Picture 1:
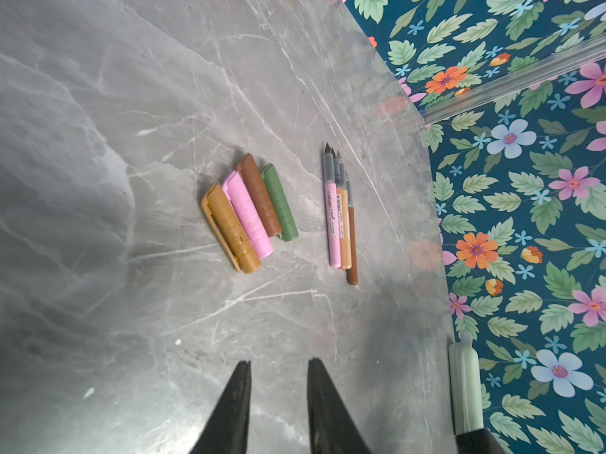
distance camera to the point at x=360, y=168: 35 centimeters
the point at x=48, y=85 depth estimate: 10 centimeters
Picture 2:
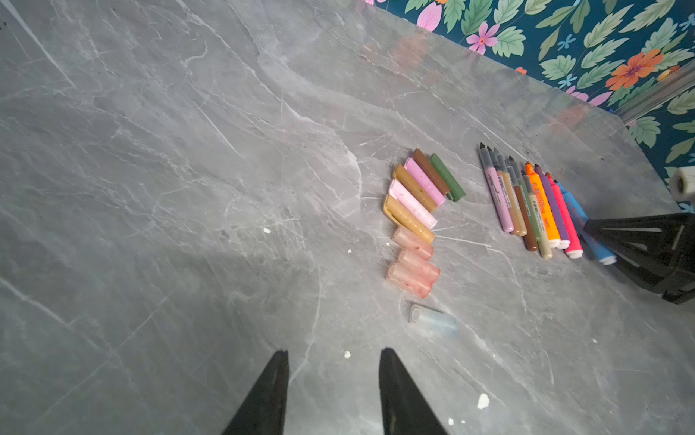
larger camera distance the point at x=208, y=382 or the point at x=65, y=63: The point at x=65, y=63
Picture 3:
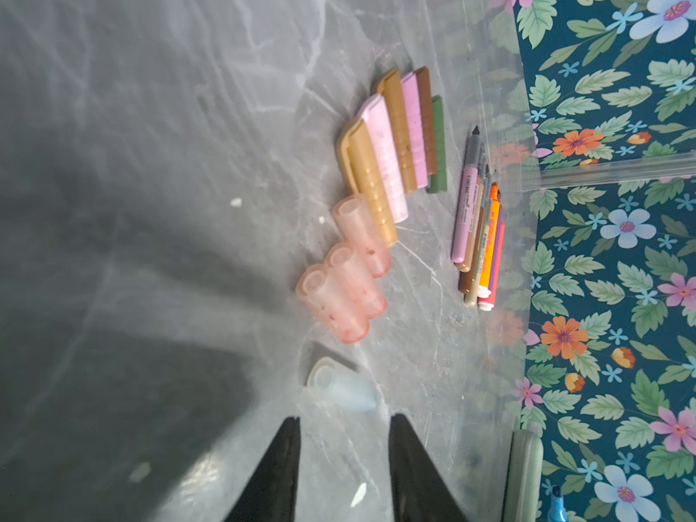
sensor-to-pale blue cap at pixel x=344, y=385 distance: 14 centimeters
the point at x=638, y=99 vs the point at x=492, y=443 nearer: The point at x=492, y=443
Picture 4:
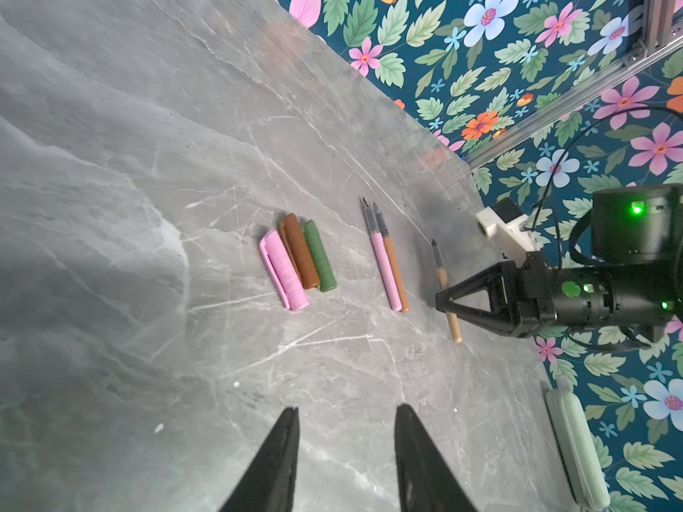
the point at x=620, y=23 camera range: 53 centimeters
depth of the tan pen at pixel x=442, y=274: 37 centimeters
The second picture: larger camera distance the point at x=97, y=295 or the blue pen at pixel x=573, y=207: The blue pen at pixel x=573, y=207
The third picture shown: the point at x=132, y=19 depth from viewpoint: 7 centimeters
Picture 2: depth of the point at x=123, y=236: 16 centimeters
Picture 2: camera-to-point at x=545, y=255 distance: 30 centimeters
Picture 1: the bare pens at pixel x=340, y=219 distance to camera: 27 centimeters
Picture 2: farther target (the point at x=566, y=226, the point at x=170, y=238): The point at x=566, y=226
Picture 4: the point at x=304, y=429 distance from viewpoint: 18 centimeters
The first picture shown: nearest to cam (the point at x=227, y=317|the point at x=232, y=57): The point at x=227, y=317
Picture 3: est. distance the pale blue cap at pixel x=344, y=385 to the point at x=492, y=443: 40 centimeters
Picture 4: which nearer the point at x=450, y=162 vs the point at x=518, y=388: The point at x=518, y=388
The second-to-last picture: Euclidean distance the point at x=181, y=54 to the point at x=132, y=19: 1 centimeter
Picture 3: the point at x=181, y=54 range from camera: 8 centimeters
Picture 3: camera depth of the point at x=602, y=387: 62 centimeters
